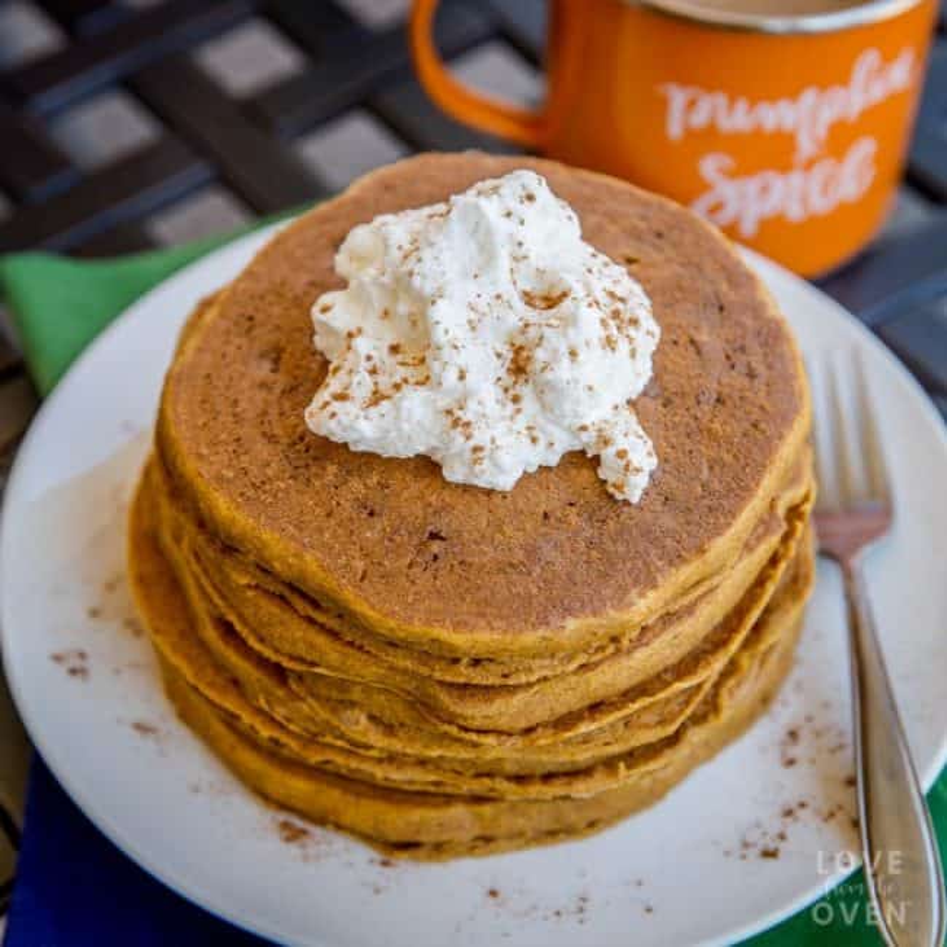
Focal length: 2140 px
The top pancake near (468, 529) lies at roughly 430 millimeters from the camera.
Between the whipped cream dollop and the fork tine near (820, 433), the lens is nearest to the whipped cream dollop.
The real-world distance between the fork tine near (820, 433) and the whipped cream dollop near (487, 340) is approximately 120 millimeters.
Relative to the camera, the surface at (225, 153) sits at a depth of 634 millimeters.
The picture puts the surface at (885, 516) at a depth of 505 millimeters.
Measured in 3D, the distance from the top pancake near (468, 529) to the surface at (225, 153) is 241 millimeters.
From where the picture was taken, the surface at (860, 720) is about 464 millimeters away.
